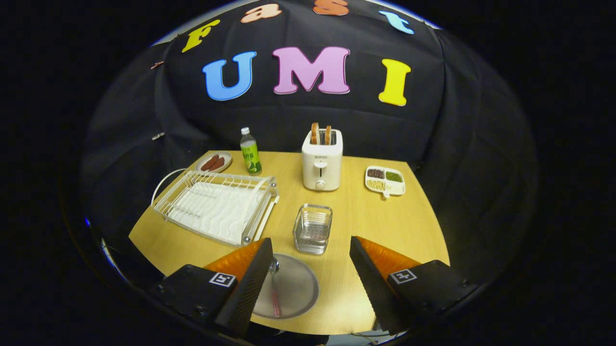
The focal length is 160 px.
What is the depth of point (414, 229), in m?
0.355
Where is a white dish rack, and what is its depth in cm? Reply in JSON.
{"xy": [217, 203], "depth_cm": 44.7}
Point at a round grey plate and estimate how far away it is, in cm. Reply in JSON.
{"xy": [296, 280], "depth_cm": 25.9}
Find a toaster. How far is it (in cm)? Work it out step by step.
Location: (321, 156)
Edges: (302, 159), (341, 159)
Size in pixels = 341 − 302 = 39 px
Real size ≈ 11.3 cm
Distance = focal length × real size / size in pixels = 160 × 11.3 / 39 = 46.4 cm
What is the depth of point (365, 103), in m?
0.613
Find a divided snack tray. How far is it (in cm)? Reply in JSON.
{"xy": [383, 179], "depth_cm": 53.1}
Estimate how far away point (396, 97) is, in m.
0.576
